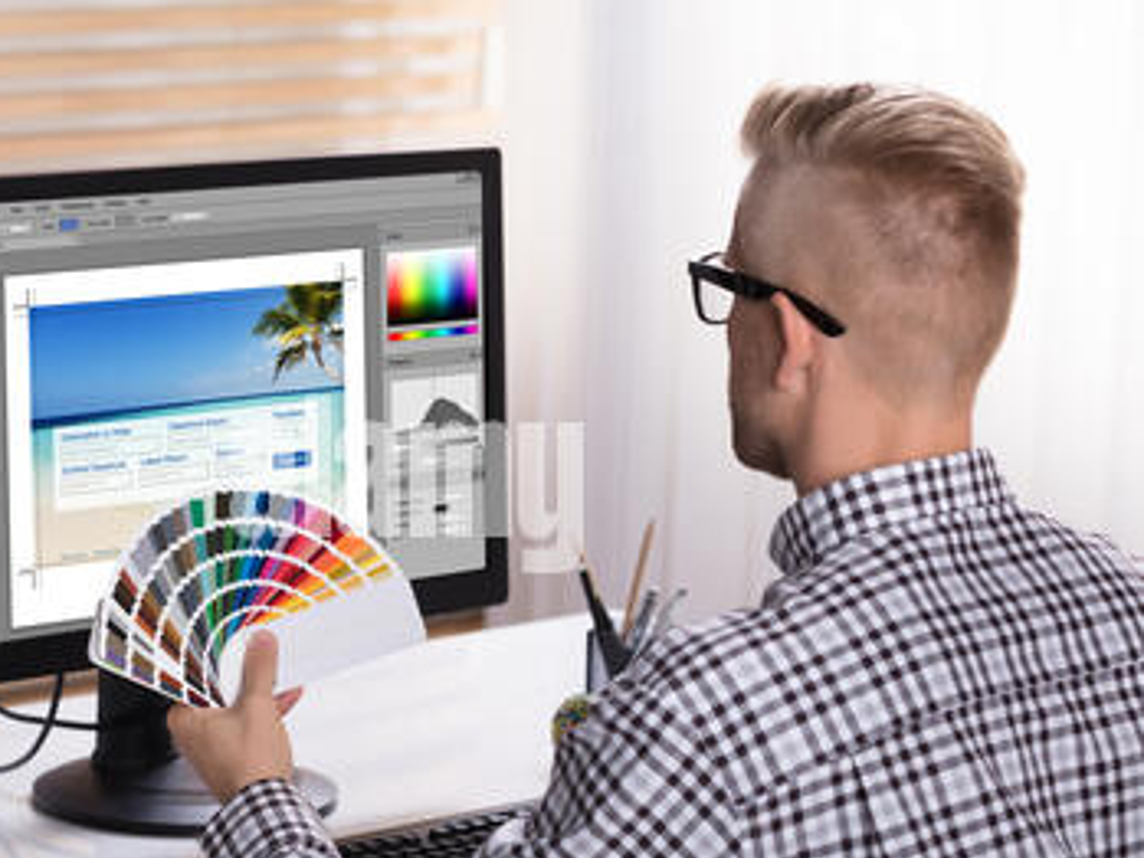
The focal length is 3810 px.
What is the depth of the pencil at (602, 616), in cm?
276.5
